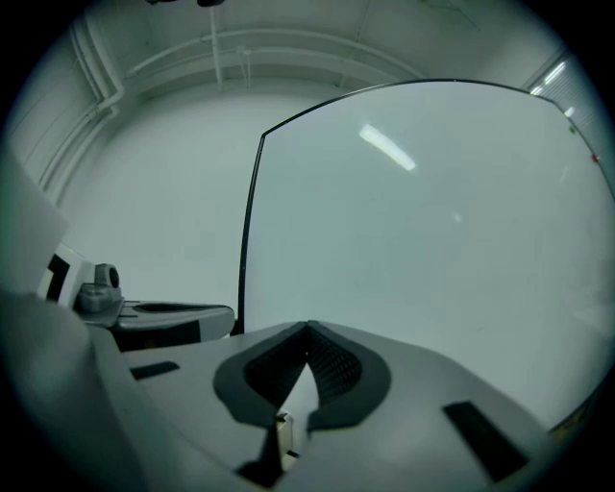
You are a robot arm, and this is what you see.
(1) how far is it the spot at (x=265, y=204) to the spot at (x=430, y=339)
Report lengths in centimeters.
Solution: 36.5 cm
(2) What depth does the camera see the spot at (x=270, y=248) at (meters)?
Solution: 0.270 m
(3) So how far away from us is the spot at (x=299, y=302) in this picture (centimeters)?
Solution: 21.9 cm
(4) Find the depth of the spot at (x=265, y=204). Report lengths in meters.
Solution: 0.304 m
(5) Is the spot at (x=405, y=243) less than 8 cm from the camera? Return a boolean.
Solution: false
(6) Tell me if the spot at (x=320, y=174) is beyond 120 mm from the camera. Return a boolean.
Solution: true
